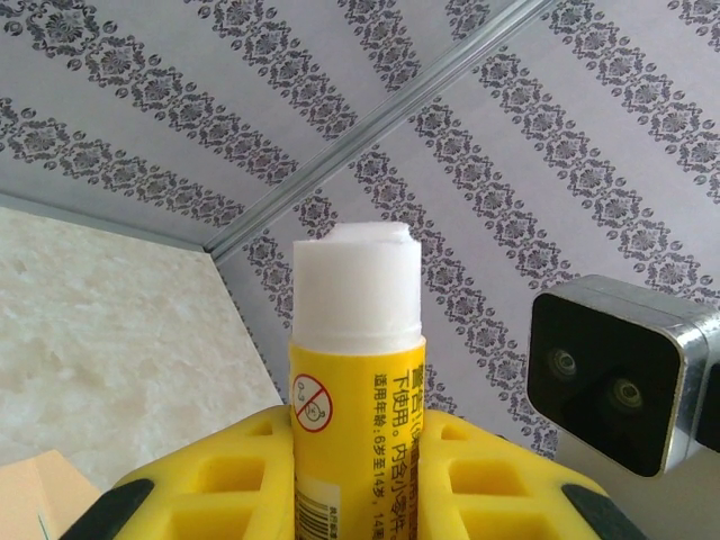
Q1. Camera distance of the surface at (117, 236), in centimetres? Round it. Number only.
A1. 64

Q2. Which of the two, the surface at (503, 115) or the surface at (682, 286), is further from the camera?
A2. surface at (503, 115)

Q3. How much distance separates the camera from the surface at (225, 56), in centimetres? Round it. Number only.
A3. 54

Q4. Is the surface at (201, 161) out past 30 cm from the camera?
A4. Yes

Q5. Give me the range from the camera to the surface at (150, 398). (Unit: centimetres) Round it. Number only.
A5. 51

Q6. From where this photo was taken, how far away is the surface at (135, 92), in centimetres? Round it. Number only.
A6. 52

